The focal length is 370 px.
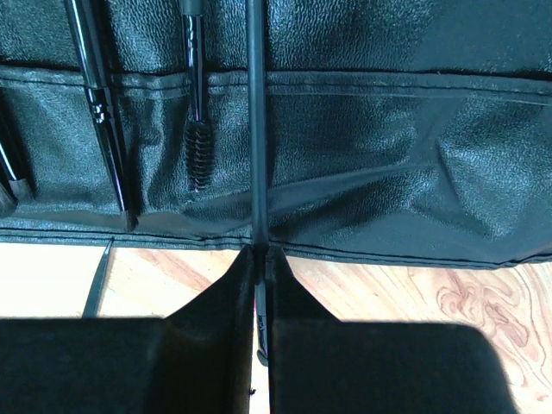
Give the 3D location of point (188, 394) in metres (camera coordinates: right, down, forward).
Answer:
(-0.010, 0.022, 0.043)

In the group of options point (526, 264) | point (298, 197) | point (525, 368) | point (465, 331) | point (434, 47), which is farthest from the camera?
point (525, 368)

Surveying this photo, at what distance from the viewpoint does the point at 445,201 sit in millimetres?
134

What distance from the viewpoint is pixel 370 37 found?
0.101m

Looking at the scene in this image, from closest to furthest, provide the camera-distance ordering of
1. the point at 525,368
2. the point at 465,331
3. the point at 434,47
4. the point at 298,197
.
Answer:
the point at 465,331, the point at 434,47, the point at 298,197, the point at 525,368

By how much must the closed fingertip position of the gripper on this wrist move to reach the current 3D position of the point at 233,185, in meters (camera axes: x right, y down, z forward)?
(-0.011, -0.027, -0.017)

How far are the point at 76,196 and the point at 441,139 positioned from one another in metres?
0.130

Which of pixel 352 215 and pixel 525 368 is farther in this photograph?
pixel 525 368

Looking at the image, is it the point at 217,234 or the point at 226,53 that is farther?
the point at 217,234

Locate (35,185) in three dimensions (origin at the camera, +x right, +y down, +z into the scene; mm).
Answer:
(-87, -8, 135)

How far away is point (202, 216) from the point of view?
144 mm

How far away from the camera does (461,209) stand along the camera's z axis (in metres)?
0.136

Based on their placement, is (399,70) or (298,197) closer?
(399,70)

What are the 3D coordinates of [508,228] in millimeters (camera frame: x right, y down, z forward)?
(88, 8, 139)

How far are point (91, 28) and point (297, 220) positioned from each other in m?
0.092

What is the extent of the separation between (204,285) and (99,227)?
55 mm

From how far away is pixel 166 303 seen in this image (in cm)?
18.9

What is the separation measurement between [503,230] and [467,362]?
0.428 ft

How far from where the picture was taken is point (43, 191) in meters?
0.136

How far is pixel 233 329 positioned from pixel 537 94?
0.110 m

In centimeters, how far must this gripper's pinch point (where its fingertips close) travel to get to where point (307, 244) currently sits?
1.8

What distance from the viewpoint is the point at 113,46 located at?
0.343 feet

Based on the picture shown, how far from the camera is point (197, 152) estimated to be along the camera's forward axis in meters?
0.122

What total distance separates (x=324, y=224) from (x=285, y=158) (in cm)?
3.5

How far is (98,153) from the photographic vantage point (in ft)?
0.418

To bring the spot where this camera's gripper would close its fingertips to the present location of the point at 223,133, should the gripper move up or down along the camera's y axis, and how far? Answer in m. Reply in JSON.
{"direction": "up", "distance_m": 0.043}

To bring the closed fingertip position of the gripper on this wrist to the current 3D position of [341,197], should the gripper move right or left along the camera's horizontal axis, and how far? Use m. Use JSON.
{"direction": "right", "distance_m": 0.029}
